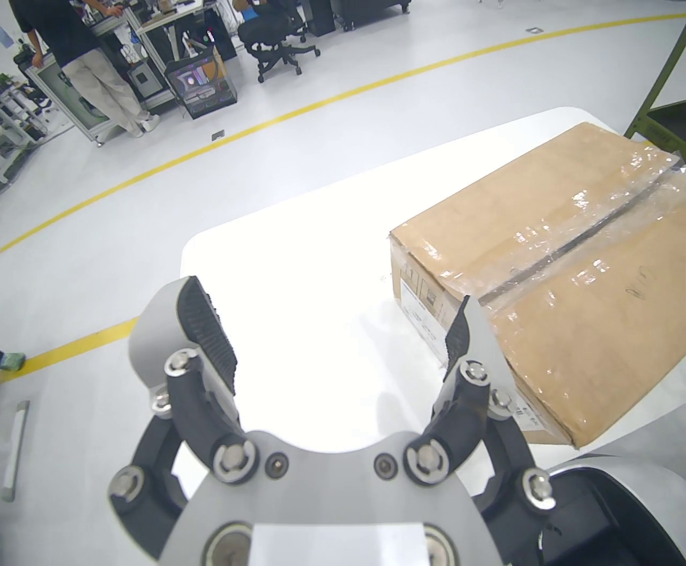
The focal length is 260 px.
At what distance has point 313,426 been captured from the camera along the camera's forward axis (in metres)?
0.354

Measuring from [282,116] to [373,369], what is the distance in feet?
7.591

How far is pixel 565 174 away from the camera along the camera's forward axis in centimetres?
26.9

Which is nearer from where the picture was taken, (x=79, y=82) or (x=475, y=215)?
(x=475, y=215)

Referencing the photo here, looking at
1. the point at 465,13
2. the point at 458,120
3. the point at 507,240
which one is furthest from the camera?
the point at 465,13

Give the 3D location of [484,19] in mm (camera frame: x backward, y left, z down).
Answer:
(-2323, -1530, -2689)

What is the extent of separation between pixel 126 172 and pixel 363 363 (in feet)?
9.206

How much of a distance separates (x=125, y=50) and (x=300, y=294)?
3502mm

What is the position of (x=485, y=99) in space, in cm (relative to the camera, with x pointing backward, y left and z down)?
(-165.2, -103.1, -126.4)

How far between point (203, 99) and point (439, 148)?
105.20 inches

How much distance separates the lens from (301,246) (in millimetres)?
518

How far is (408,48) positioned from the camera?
2.249 meters

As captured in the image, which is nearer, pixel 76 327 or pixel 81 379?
pixel 81 379

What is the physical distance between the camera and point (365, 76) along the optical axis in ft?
6.940

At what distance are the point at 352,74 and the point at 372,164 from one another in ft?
4.233

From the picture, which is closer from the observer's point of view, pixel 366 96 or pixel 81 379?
pixel 81 379

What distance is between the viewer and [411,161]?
1.866 feet

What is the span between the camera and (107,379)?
118.2 cm

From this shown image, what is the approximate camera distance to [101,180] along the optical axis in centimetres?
219.3

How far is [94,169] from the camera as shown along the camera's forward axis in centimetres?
234.4

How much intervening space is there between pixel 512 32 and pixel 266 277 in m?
3.323

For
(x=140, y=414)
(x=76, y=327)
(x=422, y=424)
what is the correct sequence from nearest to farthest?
(x=422, y=424) < (x=140, y=414) < (x=76, y=327)

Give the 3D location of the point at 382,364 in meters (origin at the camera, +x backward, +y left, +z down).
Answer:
(-0.375, -0.072, 0.115)
